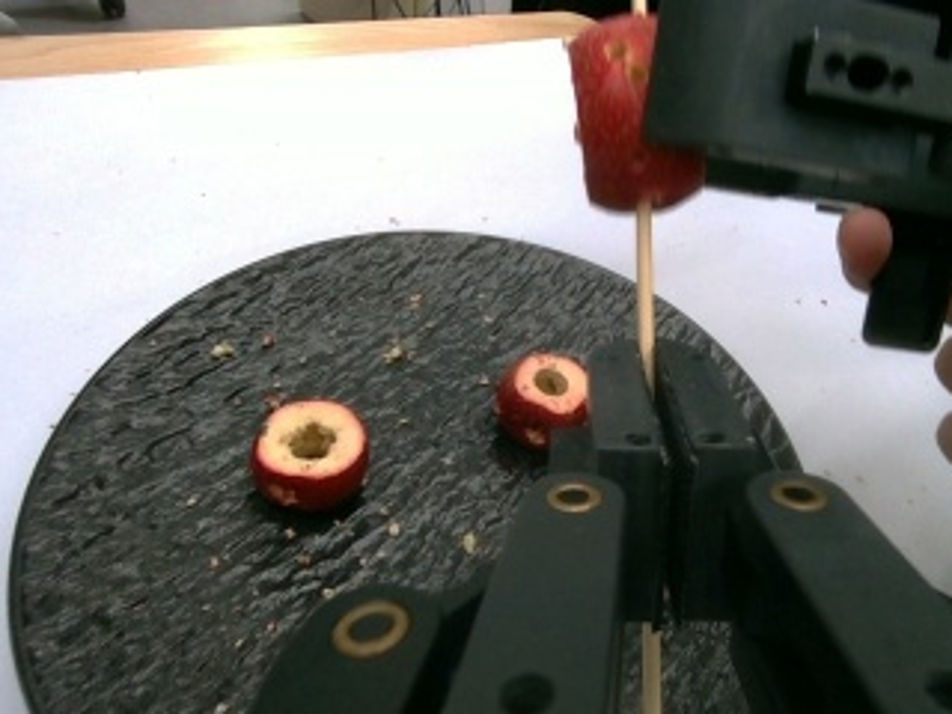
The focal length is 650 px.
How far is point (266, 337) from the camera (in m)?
0.204
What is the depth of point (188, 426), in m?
0.176
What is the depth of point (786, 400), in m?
0.263
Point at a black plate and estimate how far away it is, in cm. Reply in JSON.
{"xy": [171, 572], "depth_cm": 14.9}
